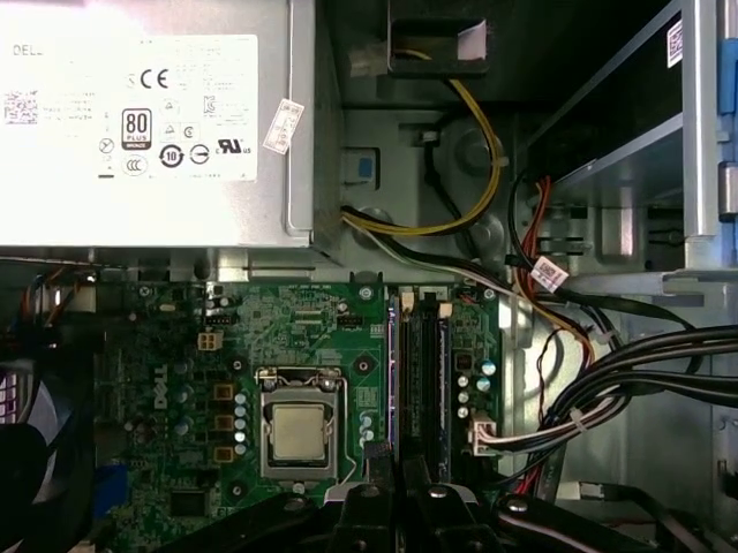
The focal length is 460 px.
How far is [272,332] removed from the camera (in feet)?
0.891

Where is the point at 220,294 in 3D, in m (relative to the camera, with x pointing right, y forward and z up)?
(-0.087, 0.272, -0.008)

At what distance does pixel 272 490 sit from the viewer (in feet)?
0.885

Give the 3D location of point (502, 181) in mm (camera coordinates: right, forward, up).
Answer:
(83, 279, 61)

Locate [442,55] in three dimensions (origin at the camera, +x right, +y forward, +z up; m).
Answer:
(0.023, 0.137, 0.068)

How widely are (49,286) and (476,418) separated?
0.228m

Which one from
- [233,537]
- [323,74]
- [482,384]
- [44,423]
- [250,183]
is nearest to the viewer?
[233,537]

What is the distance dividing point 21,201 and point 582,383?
0.228 m

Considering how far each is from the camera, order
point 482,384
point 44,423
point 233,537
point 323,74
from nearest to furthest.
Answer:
point 233,537
point 323,74
point 44,423
point 482,384

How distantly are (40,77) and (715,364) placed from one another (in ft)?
1.196

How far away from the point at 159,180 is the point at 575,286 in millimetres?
164

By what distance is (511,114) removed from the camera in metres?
0.275

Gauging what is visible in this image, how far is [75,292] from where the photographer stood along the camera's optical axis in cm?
23.2

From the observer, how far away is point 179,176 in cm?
13.1

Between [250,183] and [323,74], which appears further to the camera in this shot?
[323,74]

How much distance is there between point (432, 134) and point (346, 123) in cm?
5.4

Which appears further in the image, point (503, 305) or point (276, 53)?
point (503, 305)

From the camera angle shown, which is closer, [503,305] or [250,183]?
[250,183]

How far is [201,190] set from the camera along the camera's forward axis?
0.131 meters

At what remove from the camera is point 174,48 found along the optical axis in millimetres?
131

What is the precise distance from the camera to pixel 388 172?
0.282 m

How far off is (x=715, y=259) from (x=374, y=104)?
205 mm

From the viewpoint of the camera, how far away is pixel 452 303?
0.873ft
